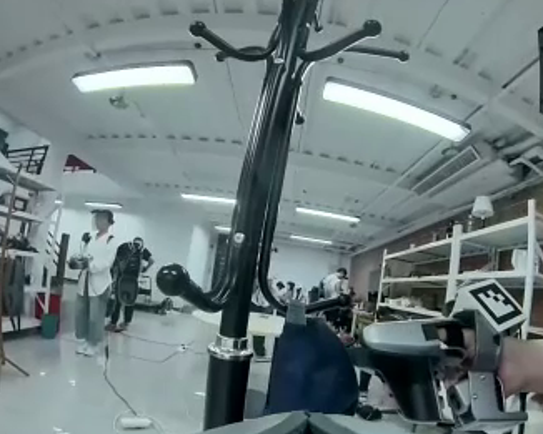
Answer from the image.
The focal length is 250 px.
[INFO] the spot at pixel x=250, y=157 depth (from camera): 0.30 meters.
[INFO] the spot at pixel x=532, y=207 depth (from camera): 1.38 meters.
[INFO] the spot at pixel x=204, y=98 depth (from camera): 2.74 meters.
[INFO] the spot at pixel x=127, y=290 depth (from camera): 3.45 meters.
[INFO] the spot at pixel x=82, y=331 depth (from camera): 2.33 meters.
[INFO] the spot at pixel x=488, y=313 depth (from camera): 0.18 meters.
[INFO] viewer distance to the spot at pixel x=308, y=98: 2.50 meters.
